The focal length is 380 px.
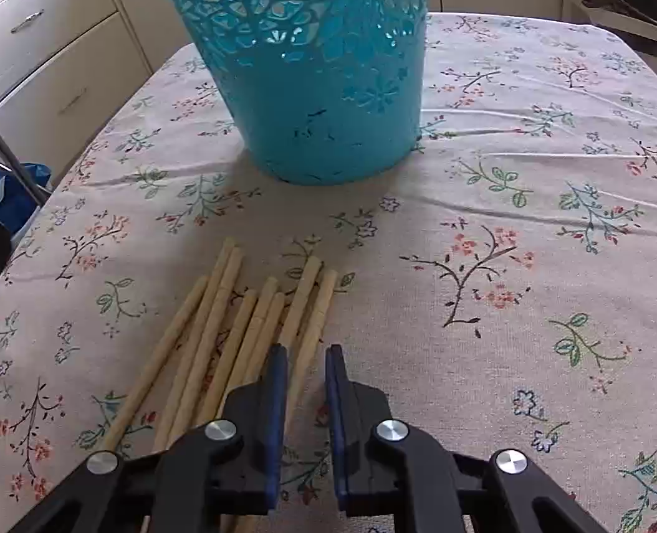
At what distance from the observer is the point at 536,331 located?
0.413 feet

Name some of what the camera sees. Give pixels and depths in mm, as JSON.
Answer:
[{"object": "table", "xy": [585, 233], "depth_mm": 147}, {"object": "teal perforated plastic basket", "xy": [304, 35], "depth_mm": 123}]

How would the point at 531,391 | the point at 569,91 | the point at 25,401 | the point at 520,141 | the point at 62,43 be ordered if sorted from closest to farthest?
the point at 531,391
the point at 25,401
the point at 520,141
the point at 569,91
the point at 62,43

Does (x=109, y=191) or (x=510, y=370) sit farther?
(x=109, y=191)

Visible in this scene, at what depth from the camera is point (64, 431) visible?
12.5 cm

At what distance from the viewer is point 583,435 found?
0.324 feet

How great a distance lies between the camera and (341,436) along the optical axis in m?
0.079

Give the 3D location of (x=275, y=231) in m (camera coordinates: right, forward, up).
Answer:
(-0.024, 0.177, 0.016)

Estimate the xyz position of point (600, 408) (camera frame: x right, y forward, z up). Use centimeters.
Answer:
(9.6, 10.2, -4.9)

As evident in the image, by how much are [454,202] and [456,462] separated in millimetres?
126

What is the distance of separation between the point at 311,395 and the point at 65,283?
15.4cm

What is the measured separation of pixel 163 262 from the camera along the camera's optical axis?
176 millimetres

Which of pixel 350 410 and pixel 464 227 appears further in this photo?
pixel 464 227

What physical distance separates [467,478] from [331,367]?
5.2 cm

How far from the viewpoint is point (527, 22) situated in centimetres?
28.9

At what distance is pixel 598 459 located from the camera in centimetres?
9.2

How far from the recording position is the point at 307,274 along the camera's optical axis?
15.6cm

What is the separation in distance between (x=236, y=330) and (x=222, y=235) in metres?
0.057
